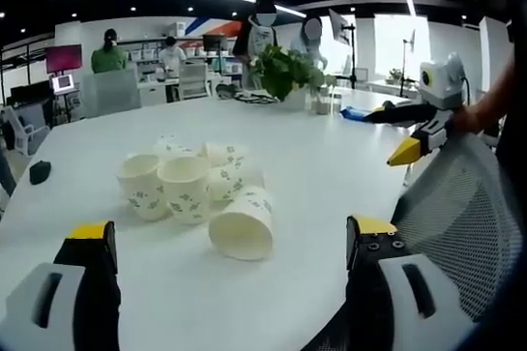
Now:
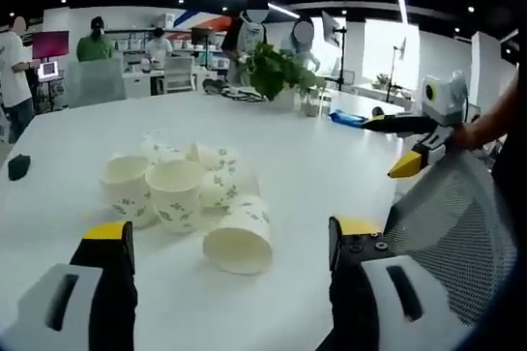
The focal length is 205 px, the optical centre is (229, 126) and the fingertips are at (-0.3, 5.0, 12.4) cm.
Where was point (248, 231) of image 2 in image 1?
[247, 216]
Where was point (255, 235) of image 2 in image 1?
[255, 220]
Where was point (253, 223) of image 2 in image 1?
[254, 210]
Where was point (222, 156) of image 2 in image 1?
[231, 153]
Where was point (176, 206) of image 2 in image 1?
[185, 197]
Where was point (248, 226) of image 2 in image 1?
[248, 212]
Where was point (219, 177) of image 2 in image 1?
[226, 171]
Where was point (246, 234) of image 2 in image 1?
[246, 219]
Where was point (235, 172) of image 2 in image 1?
[241, 166]
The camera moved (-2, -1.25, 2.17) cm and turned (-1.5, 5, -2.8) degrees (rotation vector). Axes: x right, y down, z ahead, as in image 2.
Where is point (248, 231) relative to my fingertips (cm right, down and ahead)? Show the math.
In image 1: (247, 216)
Lens distortion: significant, but it mostly cancels in the depth
Without the rotation = (247, 216) rotated by (1.5, -5, 2.8) degrees = (225, 210)
Shift in x = 225 - 248 = -23 px
Pixels from centre = 225 - 229 = -4 px
Depth = (focal length * move right - pixels from centre * move ahead) / shift = (205 * (-2) - (-4) * 2.17) / (-23) = (-410 - (-8.68)) / (-23) = -401.32 / (-23) = 17.4 cm
Right of the camera ~ 1.7 cm
Down from the camera ~ 9.9 cm
Offset = (right, down, depth) - fingertips = (1.7, 9.9, 17.4) - (-0.3, 5.0, 12.4) = (2.0, 4.9, 5.0) cm
Would closing now pinch that exact spot? no
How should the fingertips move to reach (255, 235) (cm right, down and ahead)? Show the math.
In image 1: (255, 220)
Lens distortion: significant, but it mostly cancels in the depth
Without the rotation = (255, 220) rotated by (1.5, -5, 2.8) degrees = (232, 214)
Shift in x = 232 - 255 = -23 px
Pixels from centre = 232 - 229 = 3 px
Depth = (focal length * move right - pixels from centre * move ahead) / shift = (205 * (-2) - 3 * 2.17) / (-23) = (-410 - 6.51) / (-23) = -416.51 / (-23) = 18.1 cm
Right of the camera ~ 2.6 cm
Down from the camera ~ 10.8 cm
Offset = (right, down, depth) - fingertips = (2.6, 10.8, 18.1) - (-0.3, 5.0, 12.4) = (2.9, 5.8, 5.7) cm
Would closing now pinch that exact spot? no
